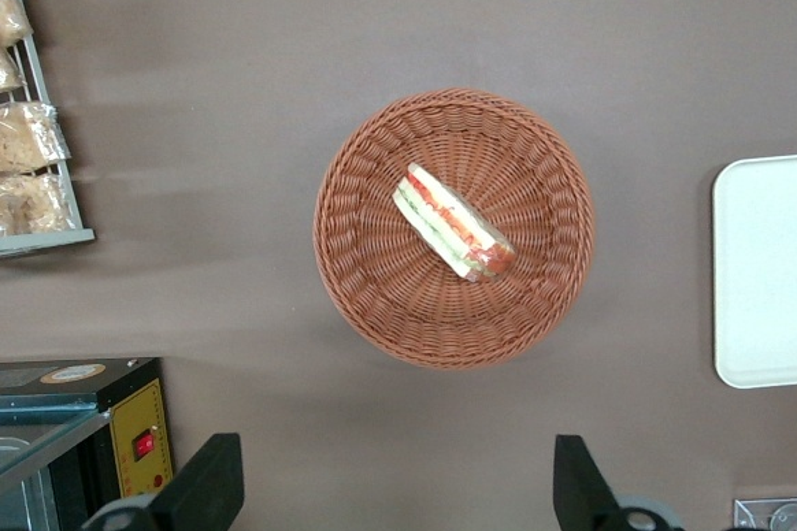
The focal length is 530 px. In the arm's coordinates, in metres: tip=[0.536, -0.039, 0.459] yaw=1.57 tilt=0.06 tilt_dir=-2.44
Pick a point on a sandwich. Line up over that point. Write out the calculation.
Sandwich: at (455, 230)
Where the gripper would land: (443, 270)
Error right in the picture ≈ 0.015 m
Error up in the picture ≈ 0.049 m
Picture right, in the arm's axes = (cos(yaw), sin(yaw)) = (cos(1.57), sin(1.57)) = (0.001, 1.000)
Picture up, in the arm's axes = (-sin(yaw), cos(yaw)) = (-1.000, 0.001)
Move = error right * picture right + error up * picture up = 0.015 * (0.001, 1.000) + 0.049 * (-1.000, 0.001) = (-0.049, 0.015) m
New position = tip + move = (0.536, -0.039) + (-0.049, 0.015) = (0.487, -0.024) m
Distance to move = sqrt((-0.049)^2 + 0.015^2) = 0.051 m
Lined up to begin with (within 0.02 m)? 0.051 >= 0.02, so no
